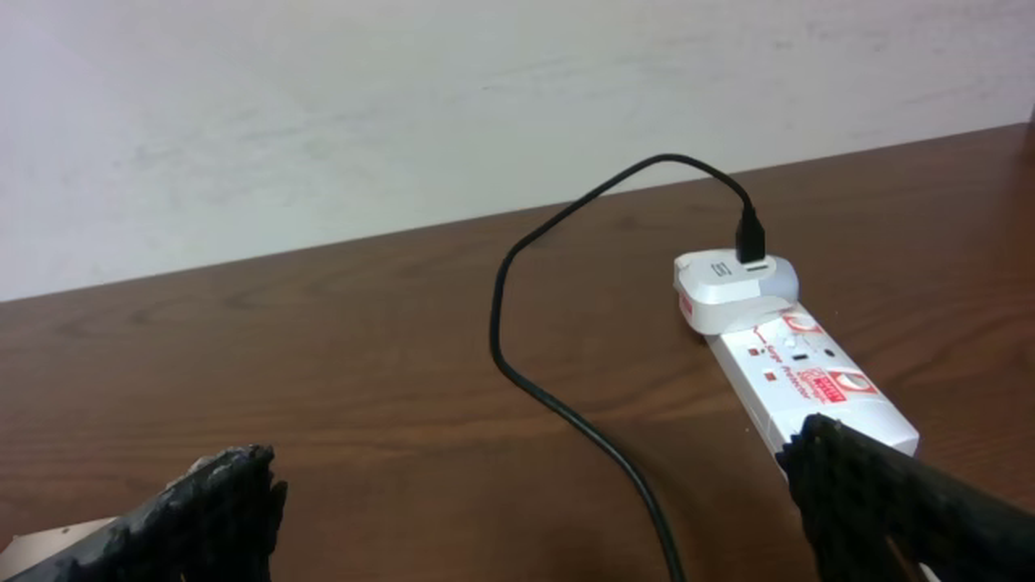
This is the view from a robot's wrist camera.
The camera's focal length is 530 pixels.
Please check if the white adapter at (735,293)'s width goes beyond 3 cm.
Yes.
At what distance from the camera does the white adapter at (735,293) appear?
About 32.5 cm from the camera.
